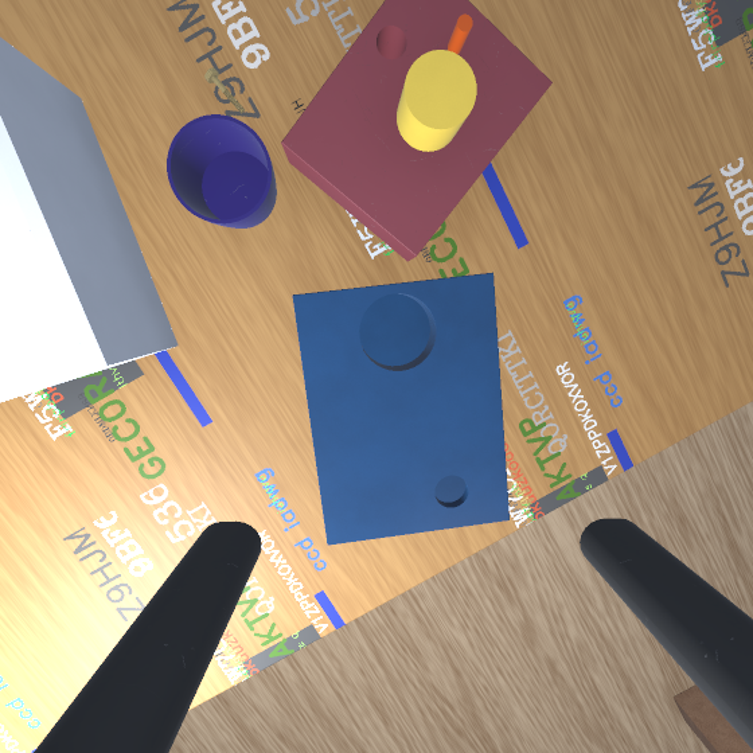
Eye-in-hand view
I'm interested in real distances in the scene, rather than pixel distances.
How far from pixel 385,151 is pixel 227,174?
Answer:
12 centimeters
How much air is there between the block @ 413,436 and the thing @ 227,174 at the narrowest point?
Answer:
6 centimeters
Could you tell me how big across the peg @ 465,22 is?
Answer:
1 centimeter
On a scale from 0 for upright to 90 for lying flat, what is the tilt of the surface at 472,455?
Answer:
90°
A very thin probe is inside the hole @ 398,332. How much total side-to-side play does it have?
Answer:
5 centimeters
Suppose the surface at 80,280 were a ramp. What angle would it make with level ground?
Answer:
90°
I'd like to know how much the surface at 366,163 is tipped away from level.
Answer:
0°
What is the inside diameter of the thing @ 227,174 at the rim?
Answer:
6 centimeters
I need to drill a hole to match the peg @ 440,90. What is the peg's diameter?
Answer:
4 centimeters
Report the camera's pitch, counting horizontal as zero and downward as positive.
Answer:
80°
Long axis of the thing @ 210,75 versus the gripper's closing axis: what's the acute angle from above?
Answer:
48°
